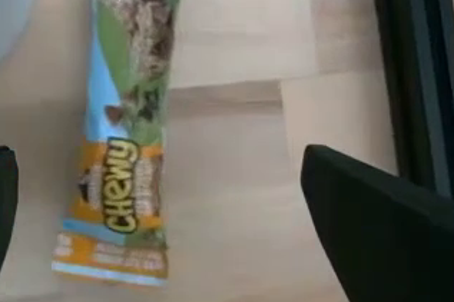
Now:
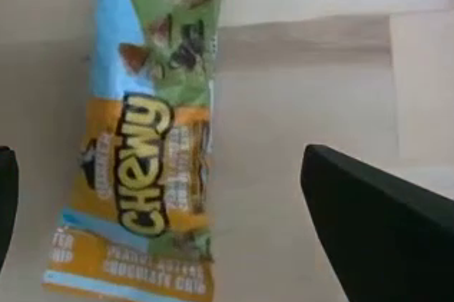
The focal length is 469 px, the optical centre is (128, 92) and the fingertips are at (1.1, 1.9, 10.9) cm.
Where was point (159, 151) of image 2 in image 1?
[131, 175]
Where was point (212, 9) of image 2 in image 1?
[163, 81]
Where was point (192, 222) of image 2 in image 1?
[153, 222]
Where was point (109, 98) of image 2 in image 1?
[97, 141]
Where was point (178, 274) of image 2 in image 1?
[144, 258]
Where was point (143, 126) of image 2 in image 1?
[121, 159]
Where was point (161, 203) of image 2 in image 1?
[133, 210]
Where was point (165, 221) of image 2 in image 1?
[136, 221]
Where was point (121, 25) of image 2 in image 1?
[104, 93]
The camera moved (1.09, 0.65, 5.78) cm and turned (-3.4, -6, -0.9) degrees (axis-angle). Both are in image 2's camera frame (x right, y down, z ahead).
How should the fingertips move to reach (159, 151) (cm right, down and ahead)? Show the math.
Match in image 1: (131, 175)
Lens distortion: small
With the camera's turn undone = (131, 175) rotated by (3.4, 6, 0.9) degrees = (179, 147)
Parallax in x = 179 - 159 = 20 px
Pixels from centre = 179 - 128 = 51 px
Depth = (focal length × move right - pixels from centre × move ahead) / parallax = (469 × 1.09 - 51 × 5.78) / 20 = (511.21 - 294.78) / 20 = 216.43 / 20 = 10.8 cm
Right of the camera = (x - centre x) × depth / focal length = (159 - 128) × 10.8 / 469 = 0.7 cm
Down from the camera = (y - centre y) × depth / focal length = (151 - 92) × 10.8 / 469 = 1.4 cm
Offset = (right, down, depth) - fingertips = (0.7, 1.4, 10.8) - (1.1, 1.9, 10.9) = (-0.4, -0.5, -0.1) cm
Is that point where the fingertips would close? yes
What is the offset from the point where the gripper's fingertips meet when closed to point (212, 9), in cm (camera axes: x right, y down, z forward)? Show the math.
Match in image 1: (163, 81)
Lens distortion: small
With the camera's turn undone = (163, 81) rotated by (3.4, 6, 0.9) degrees = (214, 54)
Parallax in y = 54 - 9 = 45 px
Pixels from centre = 54 - 92 = -38 px
Depth = (focal length × move down - pixels from centre × move ahead) / parallax = (469 × 0.65 - (-38) × 5.78) / 45 = (304.85 - (-219.64)) / 45 = 524.49 / 45 = 11.7 cm
Right of the camera = (x - centre x) × depth / focal length = (212 - 128) × 11.7 / 469 = 2.1 cm
Down from the camera = (y - centre y) × depth / focal length = (9 - 92) × 11.7 / 469 = -2.1 cm
Offset = (right, down, depth) - fingertips = (2.1, -2.1, 11.7) - (1.1, 1.9, 10.9) = (1.0, -4.0, 0.8) cm
Is that point where the fingertips would close? no
